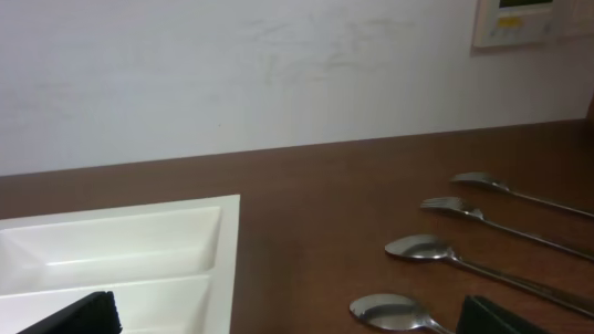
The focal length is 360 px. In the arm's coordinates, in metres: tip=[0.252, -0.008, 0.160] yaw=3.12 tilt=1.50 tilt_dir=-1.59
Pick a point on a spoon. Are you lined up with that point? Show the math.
Spoon: pixel (393, 310)
Where the gripper would land, going straight down: below the picture
Gap right in the picture ≈ 0.078 m
Gap up in the picture ≈ 0.152 m
Picture right, in the arm's axes = (cos(yaw), sin(yaw)) = (cos(3.12), sin(3.12)) = (-1.000, 0.022)
Picture up, in the arm's axes = (-sin(yaw), cos(yaw)) = (-0.022, -1.000)
Move = gap right · picture right + gap up · picture up = 0.078 · (-1.000, 0.022) + 0.152 · (-0.022, -1.000) = (-0.081, -0.150) m
Goal = tip + move = (0.252, -0.008) + (-0.081, -0.150) = (0.171, -0.158) m
Distance to move = √((-0.081)² + (-0.150)²) = 0.170 m
Lined up (within 0.02 m)? 0.170 ≥ 0.02, so no
